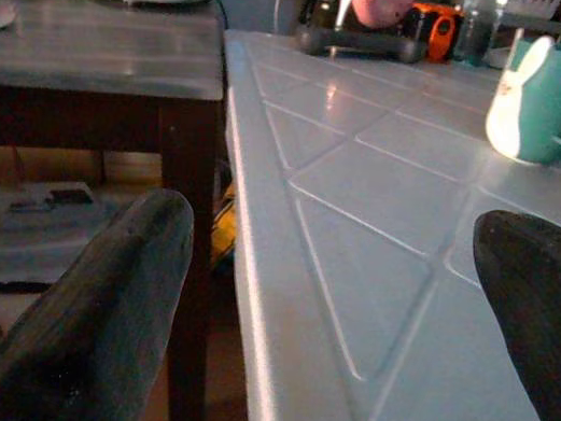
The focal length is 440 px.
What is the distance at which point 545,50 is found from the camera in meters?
0.316

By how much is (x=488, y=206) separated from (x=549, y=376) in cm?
23.7

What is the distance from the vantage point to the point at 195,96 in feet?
1.478

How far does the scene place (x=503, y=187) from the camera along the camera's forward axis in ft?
1.034

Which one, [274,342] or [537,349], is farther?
[274,342]

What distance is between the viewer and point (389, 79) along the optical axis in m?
0.569

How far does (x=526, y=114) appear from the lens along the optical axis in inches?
13.38

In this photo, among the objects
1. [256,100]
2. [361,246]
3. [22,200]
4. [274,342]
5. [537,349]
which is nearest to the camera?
[537,349]

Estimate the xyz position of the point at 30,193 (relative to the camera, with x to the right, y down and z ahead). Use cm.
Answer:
(-53.6, -3.8, 96.8)

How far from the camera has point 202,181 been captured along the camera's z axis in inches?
20.70

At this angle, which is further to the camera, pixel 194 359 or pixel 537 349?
pixel 194 359

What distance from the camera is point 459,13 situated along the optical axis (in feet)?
2.218

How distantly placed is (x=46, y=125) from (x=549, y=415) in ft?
1.615

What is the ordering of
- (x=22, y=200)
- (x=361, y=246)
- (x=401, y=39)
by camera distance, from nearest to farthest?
(x=361, y=246), (x=401, y=39), (x=22, y=200)

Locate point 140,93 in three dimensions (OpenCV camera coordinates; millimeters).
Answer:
(-140, -118, 441)

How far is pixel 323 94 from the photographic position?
46.6 centimetres

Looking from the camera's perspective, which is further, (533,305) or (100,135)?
(100,135)

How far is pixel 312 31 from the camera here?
2.013 ft

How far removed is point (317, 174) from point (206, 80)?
0.215m

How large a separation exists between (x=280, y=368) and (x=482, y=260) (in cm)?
9.3

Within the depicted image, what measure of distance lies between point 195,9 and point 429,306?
0.762 m

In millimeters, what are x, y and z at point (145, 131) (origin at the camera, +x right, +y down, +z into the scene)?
(-145, -85, 477)

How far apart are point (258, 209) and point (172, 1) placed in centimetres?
61.7
